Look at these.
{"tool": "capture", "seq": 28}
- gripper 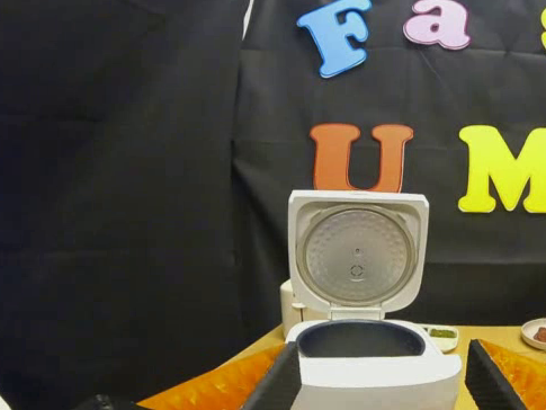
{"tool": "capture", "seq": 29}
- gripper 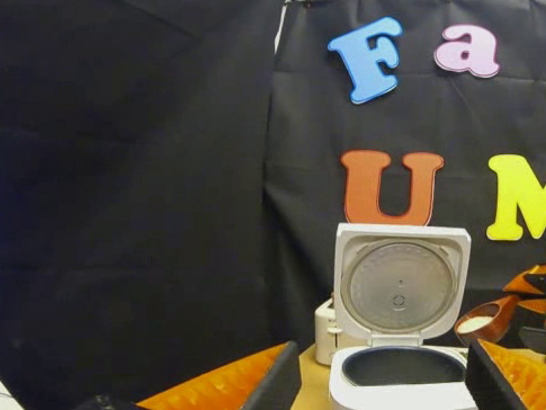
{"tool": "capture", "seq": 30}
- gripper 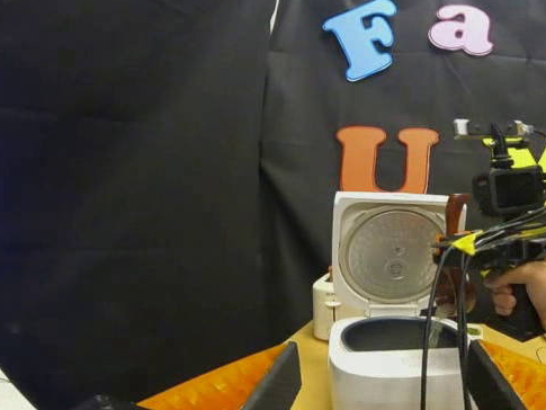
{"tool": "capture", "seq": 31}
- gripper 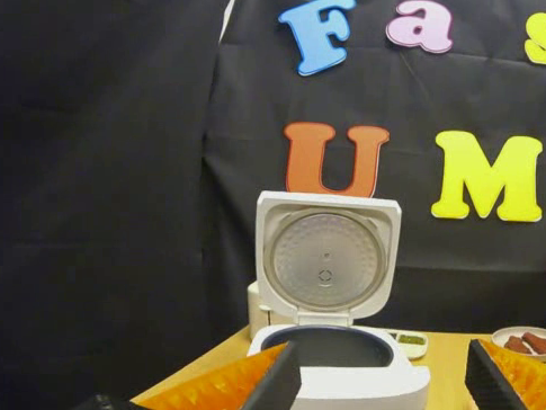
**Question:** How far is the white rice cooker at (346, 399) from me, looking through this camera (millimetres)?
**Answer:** 329

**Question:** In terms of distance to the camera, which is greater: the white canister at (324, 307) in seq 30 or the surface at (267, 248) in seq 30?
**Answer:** surface at (267, 248) in seq 30

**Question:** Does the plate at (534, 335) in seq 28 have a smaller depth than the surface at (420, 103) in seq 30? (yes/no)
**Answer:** yes

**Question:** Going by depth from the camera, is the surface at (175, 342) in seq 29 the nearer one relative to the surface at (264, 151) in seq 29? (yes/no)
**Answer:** yes

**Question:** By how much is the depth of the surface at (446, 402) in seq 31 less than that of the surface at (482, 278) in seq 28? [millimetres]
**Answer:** 388

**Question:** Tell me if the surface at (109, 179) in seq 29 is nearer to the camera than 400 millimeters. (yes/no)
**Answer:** no

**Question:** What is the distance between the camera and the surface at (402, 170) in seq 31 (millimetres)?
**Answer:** 992

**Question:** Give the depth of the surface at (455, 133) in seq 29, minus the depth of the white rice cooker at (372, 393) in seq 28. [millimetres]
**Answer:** 639

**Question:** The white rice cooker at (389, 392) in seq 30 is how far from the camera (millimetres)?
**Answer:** 346

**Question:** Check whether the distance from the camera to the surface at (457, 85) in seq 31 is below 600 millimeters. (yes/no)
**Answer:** no

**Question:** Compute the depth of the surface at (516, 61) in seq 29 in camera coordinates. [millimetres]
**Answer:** 883

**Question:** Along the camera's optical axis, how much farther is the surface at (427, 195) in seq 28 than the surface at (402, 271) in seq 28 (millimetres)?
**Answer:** 410

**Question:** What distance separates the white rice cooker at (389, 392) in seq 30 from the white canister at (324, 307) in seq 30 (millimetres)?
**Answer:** 437

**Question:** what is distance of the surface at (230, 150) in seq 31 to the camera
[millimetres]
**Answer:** 1111

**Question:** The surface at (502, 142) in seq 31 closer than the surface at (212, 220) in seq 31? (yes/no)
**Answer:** yes

